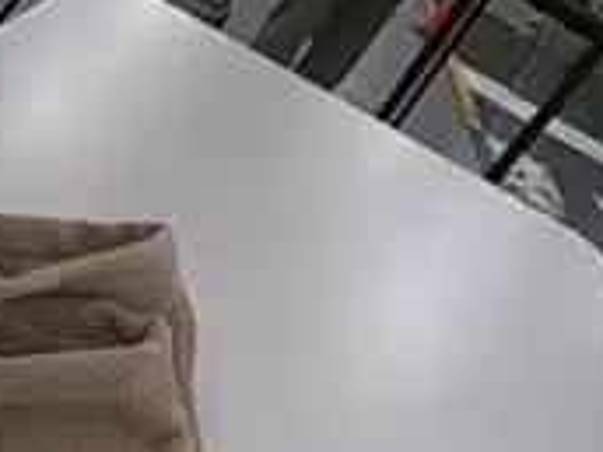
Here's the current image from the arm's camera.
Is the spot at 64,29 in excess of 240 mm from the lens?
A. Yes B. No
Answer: A. Yes
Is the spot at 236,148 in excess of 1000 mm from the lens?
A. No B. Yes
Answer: A. No
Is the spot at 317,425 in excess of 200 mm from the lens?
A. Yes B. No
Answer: A. Yes
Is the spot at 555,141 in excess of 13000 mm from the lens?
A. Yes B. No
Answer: B. No
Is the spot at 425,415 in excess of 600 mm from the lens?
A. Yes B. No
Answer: B. No
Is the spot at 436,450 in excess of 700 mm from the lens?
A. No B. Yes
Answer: A. No
